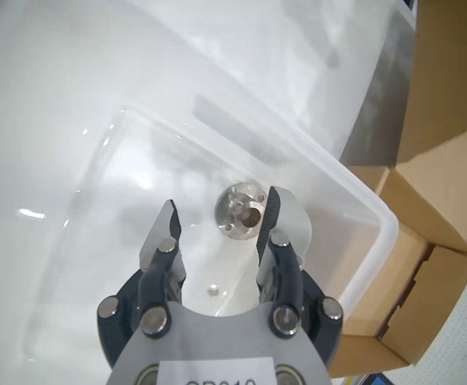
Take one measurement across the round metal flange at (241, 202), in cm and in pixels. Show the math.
True size ≈ 6.1 cm
Endpoints: (232, 238), (246, 183)
Size in the image = sqrt((246 - 232)^2 + (238 - 183)^2) = 57 px
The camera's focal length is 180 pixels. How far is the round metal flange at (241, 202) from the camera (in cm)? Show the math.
Depth = focal length * true size / size in the image = 180 * 6.1 / 57 = 19.3 cm
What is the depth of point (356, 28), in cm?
17.7
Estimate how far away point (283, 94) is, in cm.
17.1
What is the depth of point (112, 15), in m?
0.123
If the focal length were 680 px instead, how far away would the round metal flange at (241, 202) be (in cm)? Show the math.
Depth = focal length * true size / size in the image = 680 * 6.1 / 57 = 72.8 cm
